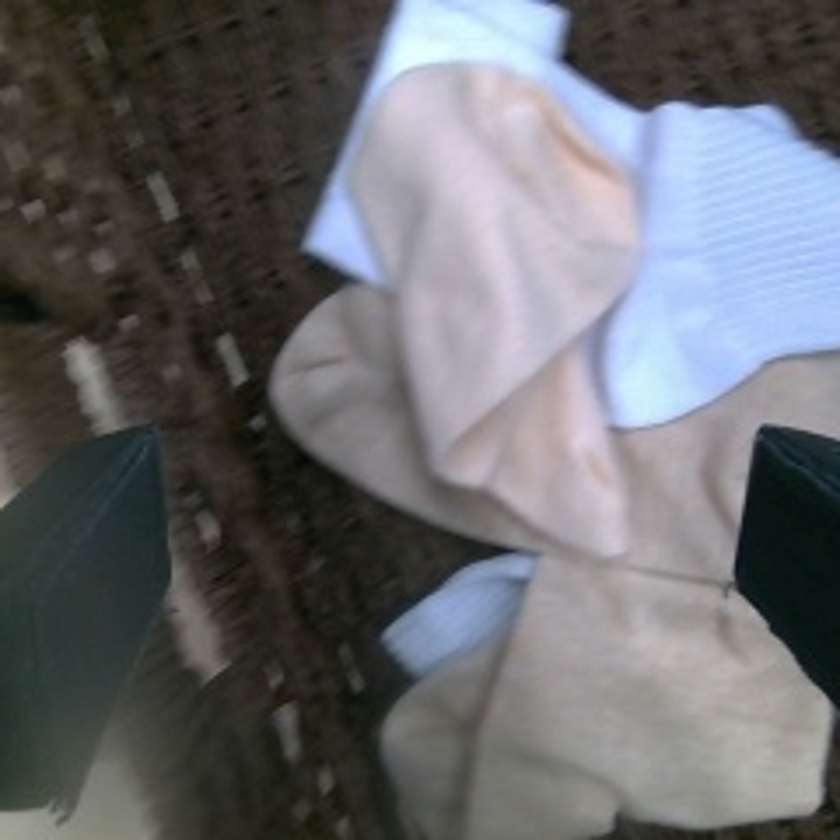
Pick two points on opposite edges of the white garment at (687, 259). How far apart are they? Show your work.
True span ~ 9.3 cm
Endpoints: (606, 404), (773, 109)
Span in pixels = sqrt((773 - 606)**2 + (404 - 109)**2) = 339 px
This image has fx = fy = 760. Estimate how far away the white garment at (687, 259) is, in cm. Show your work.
Distance = focal length * true span / span in pixels = 760 * 9.3 / 339 = 20.8 cm
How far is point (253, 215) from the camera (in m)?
0.224
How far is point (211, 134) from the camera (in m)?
0.225
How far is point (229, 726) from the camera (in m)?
0.150
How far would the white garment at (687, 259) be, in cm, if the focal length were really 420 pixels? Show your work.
Distance = focal length * true span / span in pixels = 420 * 9.3 / 339 = 11.5 cm
